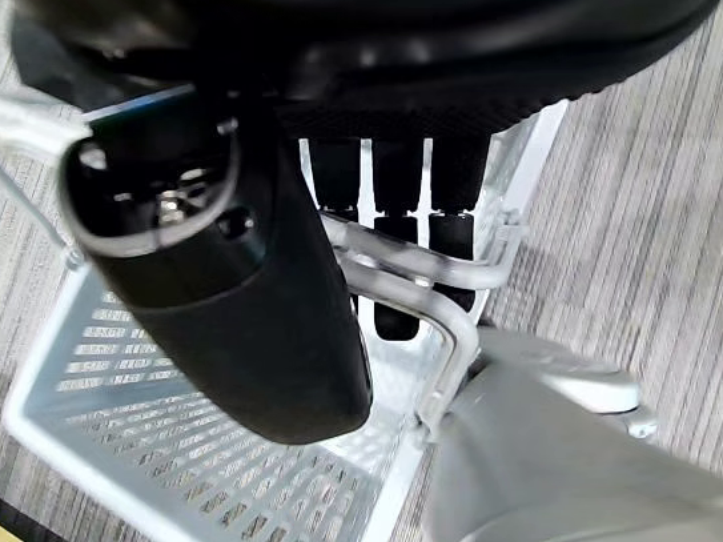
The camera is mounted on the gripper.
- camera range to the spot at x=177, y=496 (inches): 11.4
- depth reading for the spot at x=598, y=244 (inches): 22.7
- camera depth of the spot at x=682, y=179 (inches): 22.0
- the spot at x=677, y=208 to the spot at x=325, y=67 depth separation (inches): 20.0
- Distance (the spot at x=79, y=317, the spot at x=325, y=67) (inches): 13.5
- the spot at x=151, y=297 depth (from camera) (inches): 2.1
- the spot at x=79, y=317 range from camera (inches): 12.3
